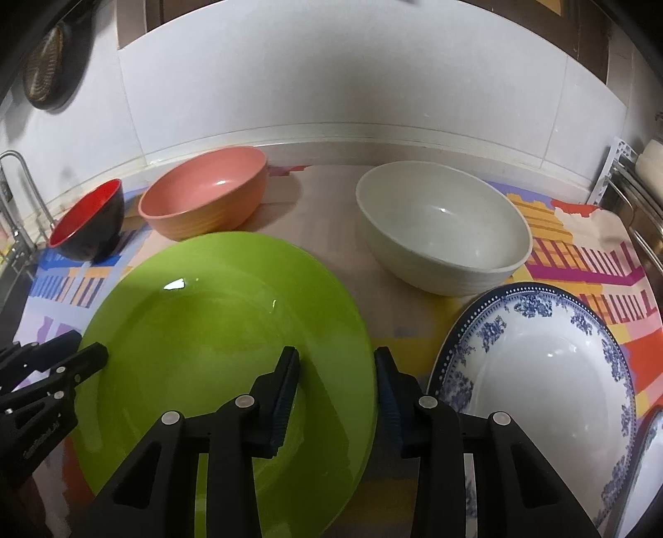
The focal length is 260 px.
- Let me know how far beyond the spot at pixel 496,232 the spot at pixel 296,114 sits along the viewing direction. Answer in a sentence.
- Behind the spot at pixel 496,232, at a greater camera distance, sits the spot at pixel 296,114, by 7.1 cm.
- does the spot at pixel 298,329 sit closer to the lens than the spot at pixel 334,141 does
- yes
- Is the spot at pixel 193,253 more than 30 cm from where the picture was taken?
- no
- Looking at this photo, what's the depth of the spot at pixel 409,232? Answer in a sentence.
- The camera is separated from the spot at pixel 409,232 by 19.2 cm.
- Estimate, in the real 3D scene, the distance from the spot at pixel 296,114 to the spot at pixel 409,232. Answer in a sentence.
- distance from the spot at pixel 296,114 to the spot at pixel 409,232 is roughly 18.3 cm
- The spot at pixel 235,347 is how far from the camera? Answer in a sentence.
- The estimated depth of the spot at pixel 235,347 from the camera is 13.4 cm.
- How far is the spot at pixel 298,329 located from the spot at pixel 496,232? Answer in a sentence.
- The distance of the spot at pixel 298,329 from the spot at pixel 496,232 is about 15.8 cm.
